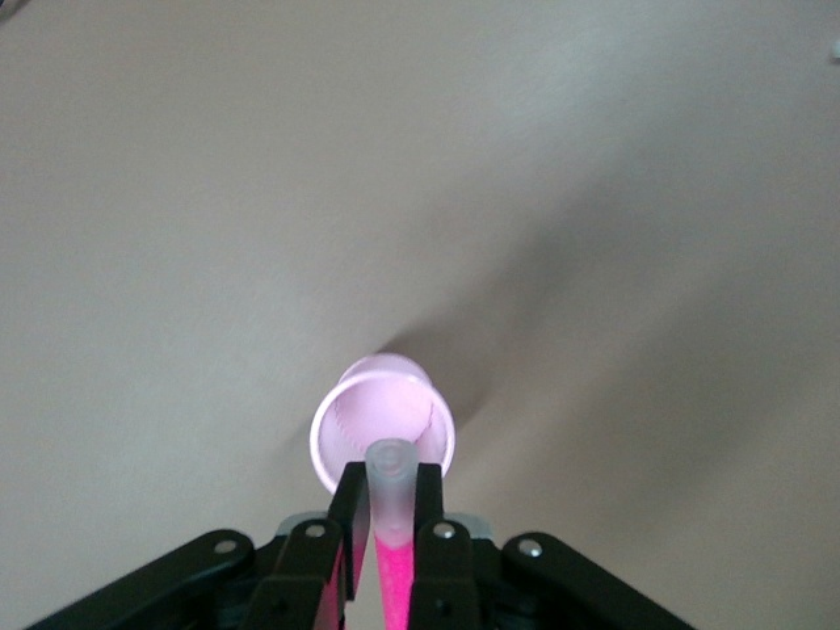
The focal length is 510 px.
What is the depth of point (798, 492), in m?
0.439
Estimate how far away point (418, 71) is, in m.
0.396
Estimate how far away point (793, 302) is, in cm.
42.8
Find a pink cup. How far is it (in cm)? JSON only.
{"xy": [383, 399], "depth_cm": 40.6}
